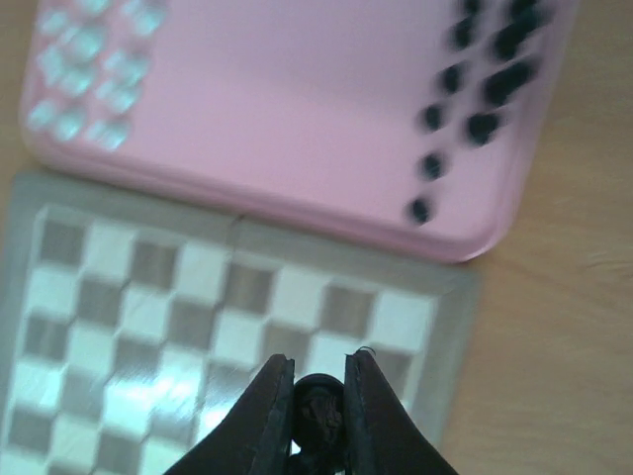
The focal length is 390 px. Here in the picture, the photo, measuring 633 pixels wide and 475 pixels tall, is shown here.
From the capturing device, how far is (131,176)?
0.241 meters

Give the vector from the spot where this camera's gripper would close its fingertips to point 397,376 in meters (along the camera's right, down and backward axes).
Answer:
(0.046, 0.047, -0.130)

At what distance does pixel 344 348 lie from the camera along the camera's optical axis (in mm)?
225

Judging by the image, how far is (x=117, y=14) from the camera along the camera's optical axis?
0.242 m

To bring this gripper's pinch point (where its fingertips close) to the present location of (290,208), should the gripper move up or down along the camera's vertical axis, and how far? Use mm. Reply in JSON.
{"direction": "up", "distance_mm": 52}

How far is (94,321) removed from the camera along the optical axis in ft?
0.769

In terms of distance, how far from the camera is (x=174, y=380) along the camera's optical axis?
23.3 centimetres

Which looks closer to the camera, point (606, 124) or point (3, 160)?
point (606, 124)

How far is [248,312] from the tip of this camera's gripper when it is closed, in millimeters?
138

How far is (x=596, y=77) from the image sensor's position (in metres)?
0.230

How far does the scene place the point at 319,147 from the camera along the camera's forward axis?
240mm

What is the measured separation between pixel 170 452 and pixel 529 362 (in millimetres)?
231

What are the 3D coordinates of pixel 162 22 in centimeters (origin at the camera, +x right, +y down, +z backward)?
(-9.7, -13.5, -24.1)

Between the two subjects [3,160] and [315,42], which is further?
[3,160]

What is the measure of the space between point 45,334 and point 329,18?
26.2cm

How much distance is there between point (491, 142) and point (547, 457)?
0.664 ft

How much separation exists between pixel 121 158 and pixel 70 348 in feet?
0.402

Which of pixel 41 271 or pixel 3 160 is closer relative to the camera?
pixel 41 271

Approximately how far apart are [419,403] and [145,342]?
0.167 metres

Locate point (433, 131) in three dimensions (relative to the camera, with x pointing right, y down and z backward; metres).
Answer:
(0.071, -0.064, -0.235)

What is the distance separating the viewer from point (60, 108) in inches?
9.77

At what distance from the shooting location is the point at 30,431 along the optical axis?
0.794 ft

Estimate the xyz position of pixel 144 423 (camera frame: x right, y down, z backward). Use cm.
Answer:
(-10.6, 11.4, -23.6)

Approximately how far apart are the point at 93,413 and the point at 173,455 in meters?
0.057

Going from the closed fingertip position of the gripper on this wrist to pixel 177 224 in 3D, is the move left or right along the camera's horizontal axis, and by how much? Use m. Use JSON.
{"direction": "left", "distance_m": 0.083}
